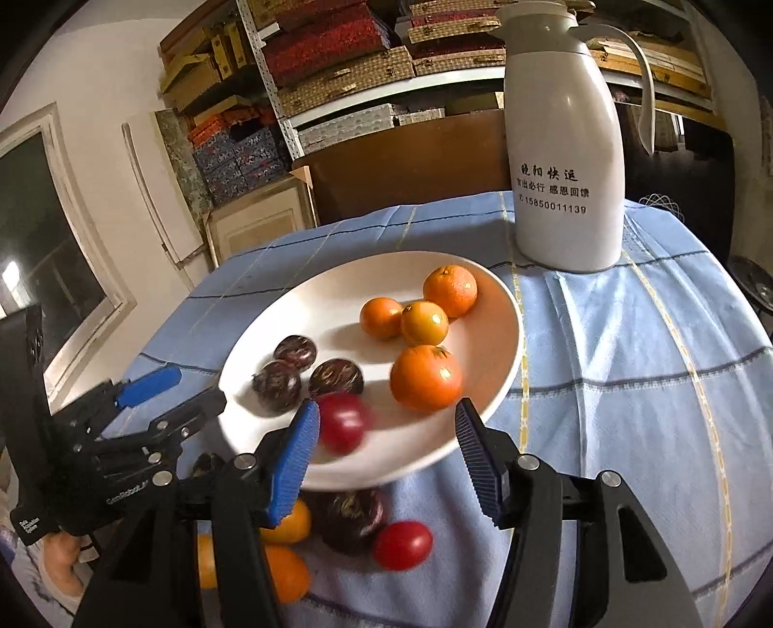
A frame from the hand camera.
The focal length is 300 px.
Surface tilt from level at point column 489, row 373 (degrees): 43
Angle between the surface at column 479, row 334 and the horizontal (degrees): 30
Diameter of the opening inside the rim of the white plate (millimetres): 246
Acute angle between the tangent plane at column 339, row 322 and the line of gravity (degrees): 88
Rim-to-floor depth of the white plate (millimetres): 33
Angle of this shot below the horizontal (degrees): 36
